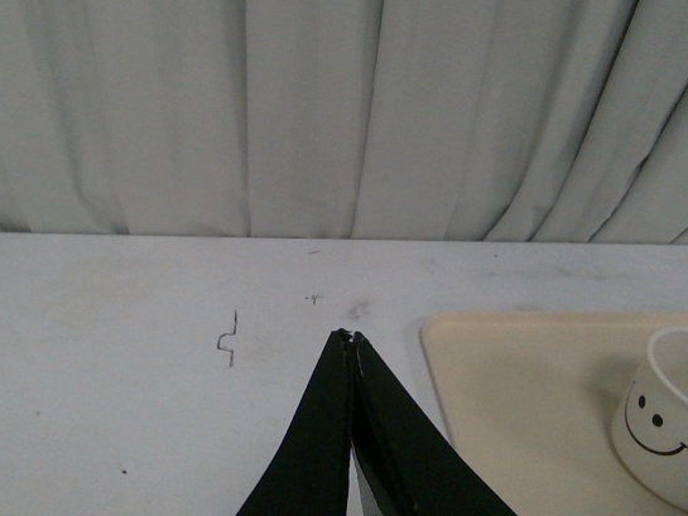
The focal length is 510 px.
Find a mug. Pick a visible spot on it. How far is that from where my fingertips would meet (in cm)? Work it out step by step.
Where the fingertips would meet: at (335, 326), depth ≈ 10.2 cm
Mug: at (654, 420), depth ≈ 31.9 cm
Ahead = object depth − fingertip depth = 31.9 − 10.2 = 21.7 cm
Right of the fingertips ≈ 22.4 cm
Down from the fingertips ≈ 10.7 cm
Total distance = √(ahead² + right² + down²) = √(21.7² + 22.4² + 10.7²) = 33.0 cm
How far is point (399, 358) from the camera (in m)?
0.439
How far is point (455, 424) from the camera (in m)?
0.380
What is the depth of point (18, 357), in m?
0.432
